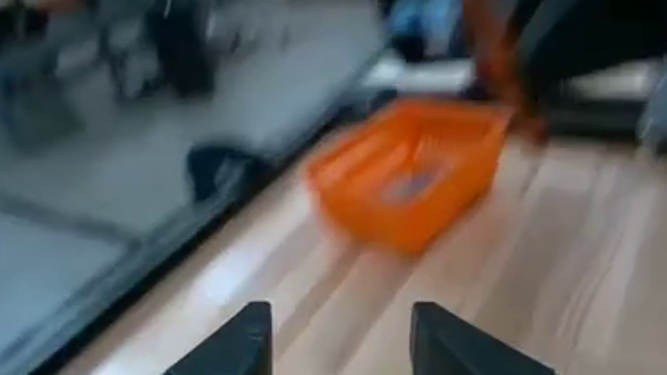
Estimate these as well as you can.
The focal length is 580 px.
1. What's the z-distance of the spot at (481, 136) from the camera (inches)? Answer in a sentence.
The depth of the spot at (481, 136) is 20.4 inches.
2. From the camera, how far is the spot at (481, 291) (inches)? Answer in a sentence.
The spot at (481, 291) lies at roughly 15.6 inches from the camera.
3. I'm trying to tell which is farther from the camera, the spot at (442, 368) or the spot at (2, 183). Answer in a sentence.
In terms of distance to the camera, between the spot at (442, 368) and the spot at (2, 183) the larger belongs to the spot at (2, 183).
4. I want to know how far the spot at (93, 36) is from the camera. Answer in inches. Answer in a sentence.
The spot at (93, 36) sits 134.3 inches from the camera.
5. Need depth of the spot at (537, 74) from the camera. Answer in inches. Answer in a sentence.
The camera depth at the spot at (537, 74) is 6.5 inches.
